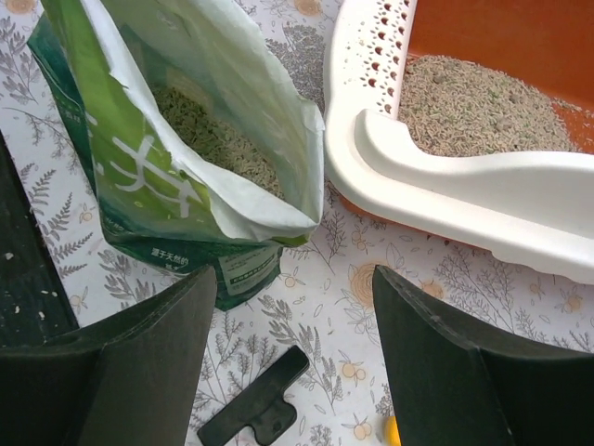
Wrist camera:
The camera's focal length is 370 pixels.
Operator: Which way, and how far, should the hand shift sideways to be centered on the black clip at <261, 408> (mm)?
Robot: left: 27 millimeters
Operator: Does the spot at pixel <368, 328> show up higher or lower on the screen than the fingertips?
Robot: lower
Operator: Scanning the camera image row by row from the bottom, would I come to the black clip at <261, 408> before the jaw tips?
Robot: yes
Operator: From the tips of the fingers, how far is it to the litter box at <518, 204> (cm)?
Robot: 17.3 centimeters
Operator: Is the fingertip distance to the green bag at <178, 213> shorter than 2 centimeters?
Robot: no
